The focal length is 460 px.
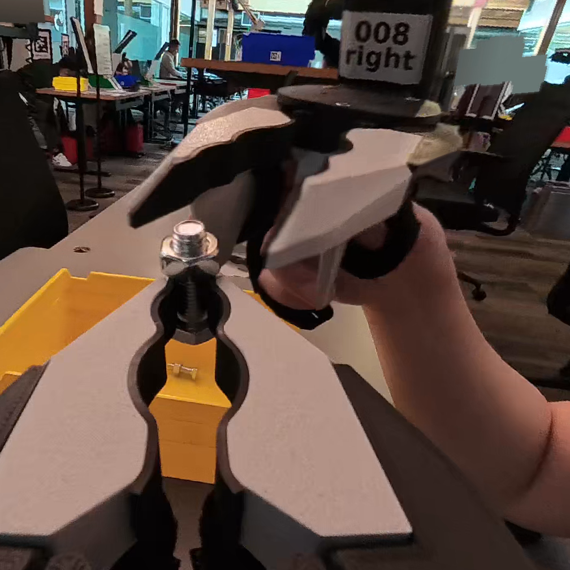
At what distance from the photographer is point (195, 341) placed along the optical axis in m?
0.136

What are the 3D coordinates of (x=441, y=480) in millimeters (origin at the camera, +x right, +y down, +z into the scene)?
(23, 31, 75)

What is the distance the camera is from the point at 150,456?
7.1cm

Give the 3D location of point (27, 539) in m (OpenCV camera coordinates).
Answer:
(-0.036, 0.036, 0.055)

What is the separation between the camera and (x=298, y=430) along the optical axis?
3.16 inches

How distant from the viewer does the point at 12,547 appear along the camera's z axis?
0.054m

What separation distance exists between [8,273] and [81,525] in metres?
0.766

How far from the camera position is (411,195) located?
180 millimetres

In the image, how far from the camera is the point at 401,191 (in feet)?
0.517

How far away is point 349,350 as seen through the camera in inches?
25.68

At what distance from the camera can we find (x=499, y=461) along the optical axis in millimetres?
371

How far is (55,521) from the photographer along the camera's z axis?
58 mm

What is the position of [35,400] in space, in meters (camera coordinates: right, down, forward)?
(-0.048, 0.022, 0.077)
